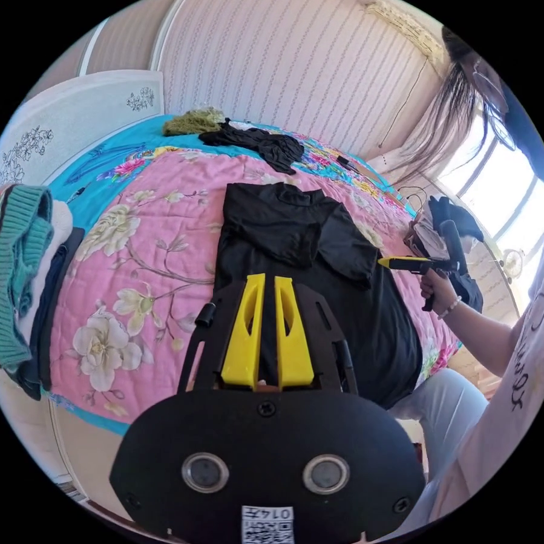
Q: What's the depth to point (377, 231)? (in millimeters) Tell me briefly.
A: Seen from the camera, point (377, 231) lies at a depth of 565 millimeters.
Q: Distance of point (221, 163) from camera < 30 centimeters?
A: No
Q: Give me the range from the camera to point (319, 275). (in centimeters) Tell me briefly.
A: The depth of point (319, 275) is 34.1 centimeters.
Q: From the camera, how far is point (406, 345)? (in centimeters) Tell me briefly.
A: Seen from the camera, point (406, 345) lies at a depth of 29.9 centimeters.
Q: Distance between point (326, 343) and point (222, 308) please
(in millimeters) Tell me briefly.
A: The Euclidean distance from point (326, 343) to point (222, 308) measures 57 millimeters.
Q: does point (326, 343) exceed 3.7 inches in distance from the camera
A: No
